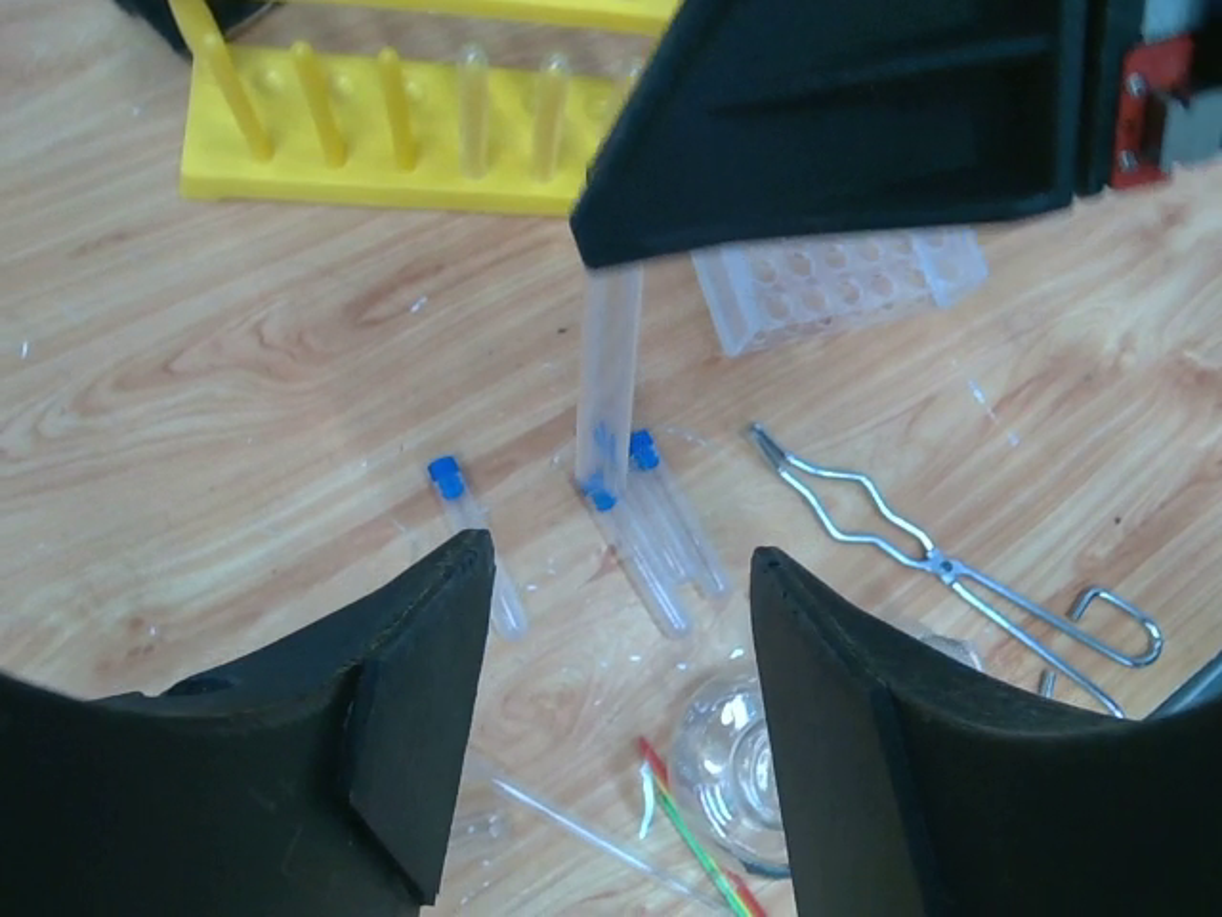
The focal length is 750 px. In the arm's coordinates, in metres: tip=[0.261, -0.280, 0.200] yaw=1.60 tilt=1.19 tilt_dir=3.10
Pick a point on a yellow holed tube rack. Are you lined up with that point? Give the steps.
Yellow holed tube rack: pixel (294, 123)
Where the gripper would land if lowered straight down: (553, 636)
Gap right in the picture ≈ -0.135 m
Gap up in the picture ≈ 0.229 m
Picture right, in the arm's axes = (cos(yaw), sin(yaw)) = (cos(1.60), sin(1.60)) = (-0.029, 1.000)
Picture up, in the arm's axes = (-sin(yaw), cos(yaw)) = (-1.000, -0.029)
Move = gap right × picture right + gap up × picture up = -0.135 × (-0.029, 1.000) + 0.229 × (-1.000, -0.029) = (-0.225, -0.142) m
Target = tip + move = (0.261, -0.280) + (-0.225, -0.142) = (0.036, -0.422) m
Length of the move = √((-0.225)² + (-0.142)²) = 0.266 m
Lined up (within 0.02 m)? 0.266 ≥ 0.02, so no
